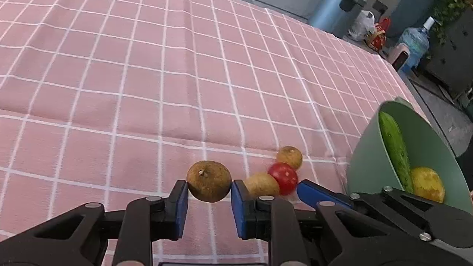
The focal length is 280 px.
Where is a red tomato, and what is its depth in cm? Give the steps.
Location: (286, 177)
Edges: (276, 162), (293, 191)
Apparent size = √((293 - 276)² + (191 - 162)²) = 34 px
Actual size ≈ 2.9 cm
Depth = focal length · actual size / apparent size = 280 · 2.9 / 34 = 23.9 cm
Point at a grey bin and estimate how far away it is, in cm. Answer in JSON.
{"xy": [341, 5], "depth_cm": 132.5}
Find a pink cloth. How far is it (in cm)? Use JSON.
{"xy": [65, 86], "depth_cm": 22.4}
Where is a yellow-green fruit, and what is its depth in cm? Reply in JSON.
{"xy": [428, 184], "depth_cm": 24.3}
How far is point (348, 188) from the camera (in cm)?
25.1
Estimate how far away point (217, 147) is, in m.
0.24
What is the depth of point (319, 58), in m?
0.45
